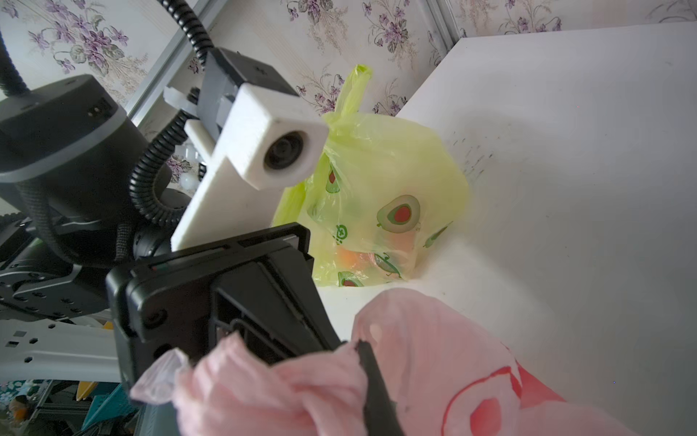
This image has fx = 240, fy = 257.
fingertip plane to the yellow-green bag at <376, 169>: 0.20 m
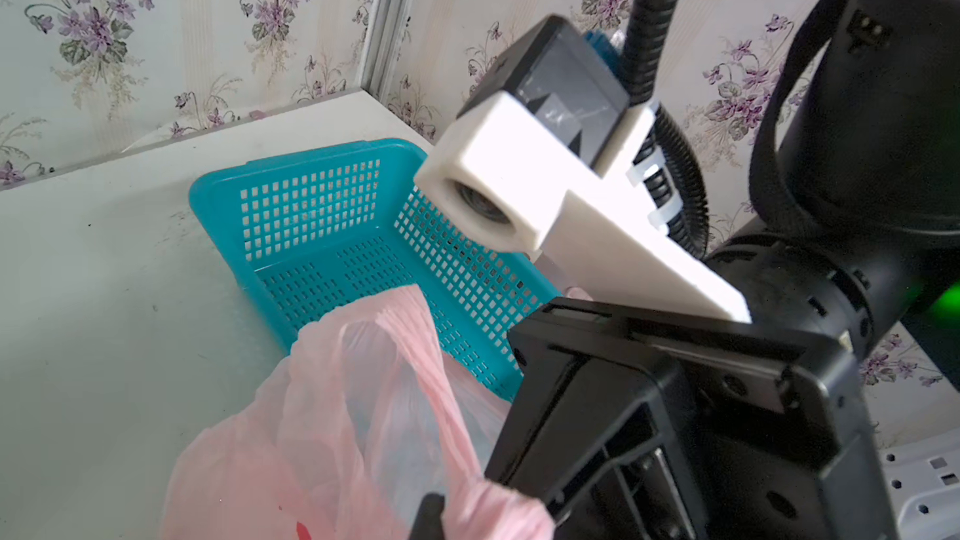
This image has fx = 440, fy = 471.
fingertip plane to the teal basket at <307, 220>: 0.39 m
